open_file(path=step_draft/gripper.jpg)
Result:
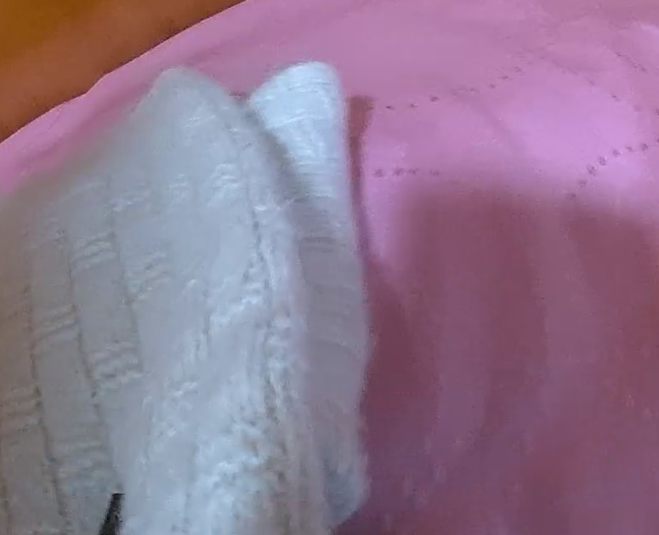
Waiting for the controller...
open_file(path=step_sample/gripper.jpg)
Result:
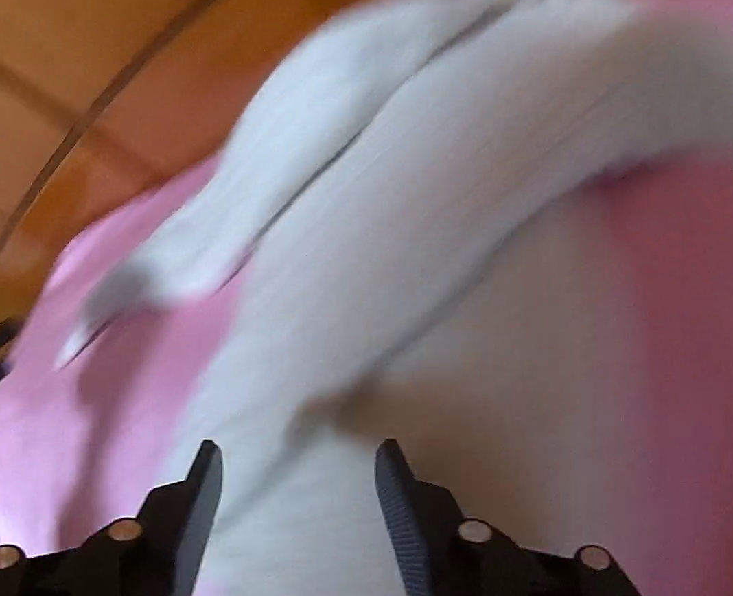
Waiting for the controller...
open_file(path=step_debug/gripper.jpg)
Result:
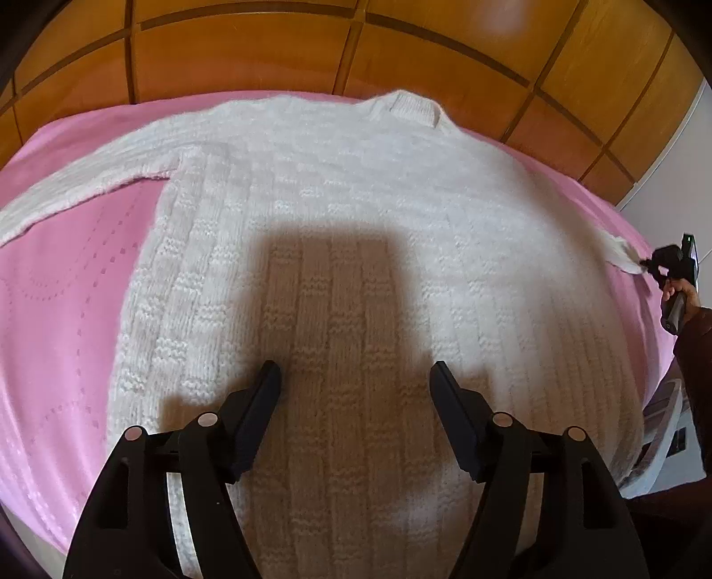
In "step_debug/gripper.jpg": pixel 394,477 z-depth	3.8 inches
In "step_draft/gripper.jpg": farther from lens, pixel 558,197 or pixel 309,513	Pixel 558,197
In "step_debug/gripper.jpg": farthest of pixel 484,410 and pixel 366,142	Pixel 366,142
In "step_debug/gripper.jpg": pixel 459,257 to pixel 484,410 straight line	4.7 inches
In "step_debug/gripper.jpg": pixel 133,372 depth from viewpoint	3.4 inches
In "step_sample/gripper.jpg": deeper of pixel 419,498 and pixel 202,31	Pixel 202,31
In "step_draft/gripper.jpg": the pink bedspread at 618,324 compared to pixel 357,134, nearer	The pink bedspread at 618,324
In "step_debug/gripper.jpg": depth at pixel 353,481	3.7 inches
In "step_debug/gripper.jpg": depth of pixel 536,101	16.9 inches
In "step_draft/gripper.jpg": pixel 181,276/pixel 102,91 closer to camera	Pixel 181,276
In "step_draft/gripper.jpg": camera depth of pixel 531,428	4.9 inches
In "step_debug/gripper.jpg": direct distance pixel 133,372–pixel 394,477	4.7 inches
